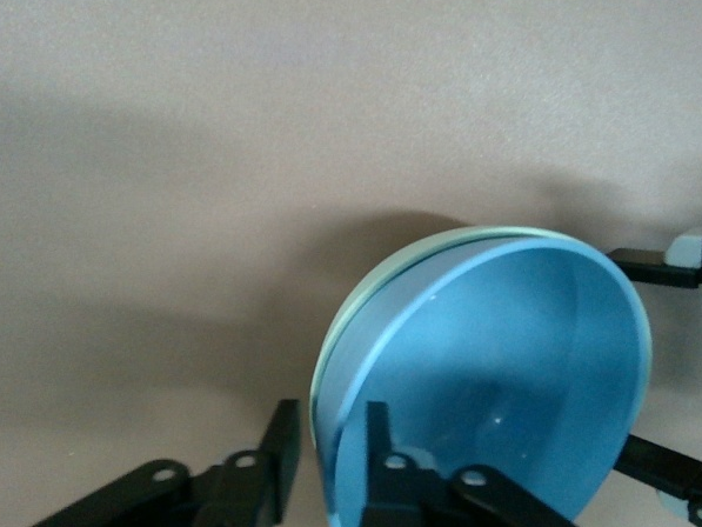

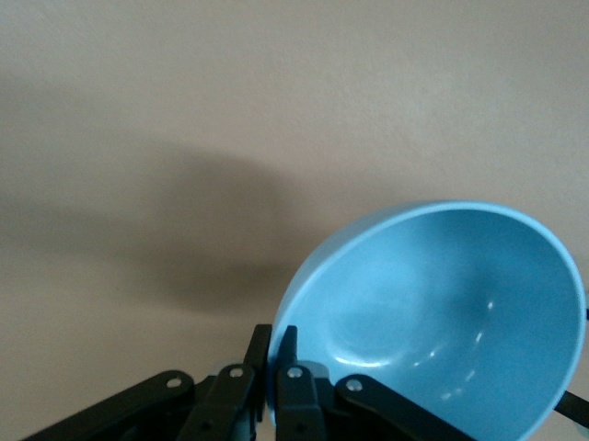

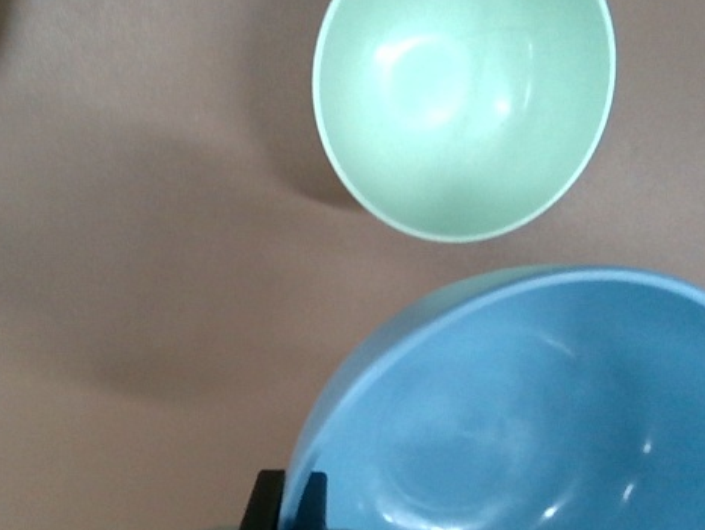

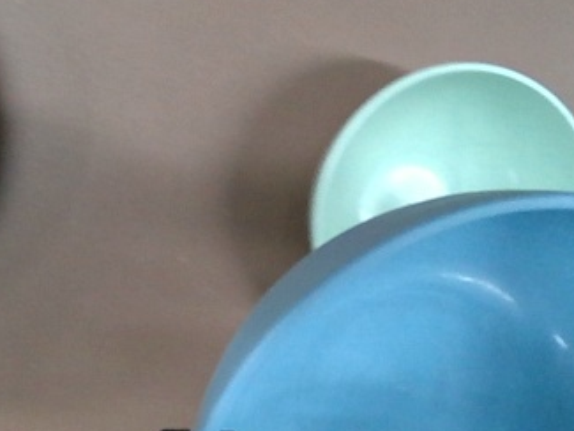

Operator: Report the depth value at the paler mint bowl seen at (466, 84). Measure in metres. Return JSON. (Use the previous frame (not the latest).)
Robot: {"answer_m": 0.304}
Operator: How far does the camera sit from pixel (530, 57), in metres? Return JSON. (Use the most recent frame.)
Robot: {"answer_m": 0.364}
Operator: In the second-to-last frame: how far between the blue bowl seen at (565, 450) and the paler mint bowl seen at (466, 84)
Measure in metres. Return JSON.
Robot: {"answer_m": 0.189}
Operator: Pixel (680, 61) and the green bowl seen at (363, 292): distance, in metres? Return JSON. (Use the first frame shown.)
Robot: {"answer_m": 0.168}
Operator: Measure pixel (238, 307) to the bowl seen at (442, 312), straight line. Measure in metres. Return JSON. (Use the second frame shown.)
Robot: {"answer_m": 0.183}
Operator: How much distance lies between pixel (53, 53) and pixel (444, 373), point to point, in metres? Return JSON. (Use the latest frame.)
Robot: {"answer_m": 0.220}
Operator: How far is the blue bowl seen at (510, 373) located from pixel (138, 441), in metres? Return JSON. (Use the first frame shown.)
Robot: {"answer_m": 0.178}
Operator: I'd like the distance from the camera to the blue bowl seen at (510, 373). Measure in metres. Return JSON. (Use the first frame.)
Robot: {"answer_m": 0.210}
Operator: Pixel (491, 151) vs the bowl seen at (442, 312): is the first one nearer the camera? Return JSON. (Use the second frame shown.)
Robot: {"answer": false}
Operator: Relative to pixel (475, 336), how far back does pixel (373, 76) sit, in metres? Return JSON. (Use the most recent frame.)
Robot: {"answer_m": 0.154}
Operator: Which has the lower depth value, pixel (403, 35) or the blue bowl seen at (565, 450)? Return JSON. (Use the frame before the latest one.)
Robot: {"answer": "blue bowl seen at (565, 450)"}
